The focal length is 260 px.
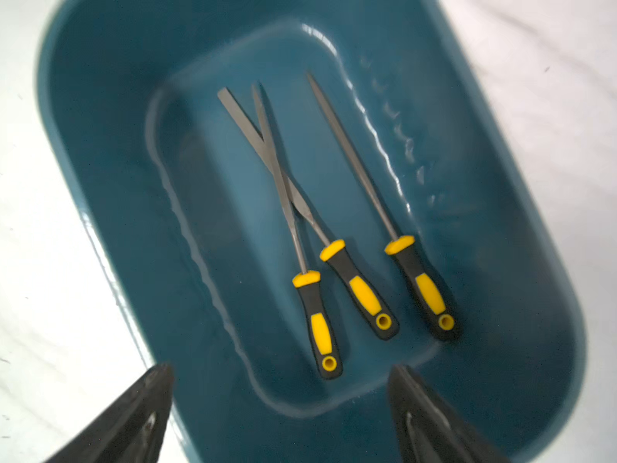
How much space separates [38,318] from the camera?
152 mm

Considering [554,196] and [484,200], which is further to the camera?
[554,196]

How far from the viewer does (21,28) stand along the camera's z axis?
15.4cm

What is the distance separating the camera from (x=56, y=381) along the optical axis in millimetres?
153

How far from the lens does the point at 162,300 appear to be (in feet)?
0.389

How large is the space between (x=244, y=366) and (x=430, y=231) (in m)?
0.138

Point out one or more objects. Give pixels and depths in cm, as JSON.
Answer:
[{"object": "box", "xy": [100, 201], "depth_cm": 10.6}]

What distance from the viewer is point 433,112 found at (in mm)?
127

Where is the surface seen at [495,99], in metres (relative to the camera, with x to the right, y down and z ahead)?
(0.118, -0.079, 0.180)

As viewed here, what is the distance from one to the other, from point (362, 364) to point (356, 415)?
2.6 cm

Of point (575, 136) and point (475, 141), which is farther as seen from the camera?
point (575, 136)

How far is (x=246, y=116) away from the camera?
0.533ft

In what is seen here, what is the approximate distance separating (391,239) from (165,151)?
0.502 feet

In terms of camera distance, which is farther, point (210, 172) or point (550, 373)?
point (210, 172)

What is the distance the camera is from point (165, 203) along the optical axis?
155 millimetres

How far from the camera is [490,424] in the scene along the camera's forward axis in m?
0.119

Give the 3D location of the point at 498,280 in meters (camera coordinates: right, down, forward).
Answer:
(0.091, 0.022, 0.137)

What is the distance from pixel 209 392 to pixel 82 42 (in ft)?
0.546
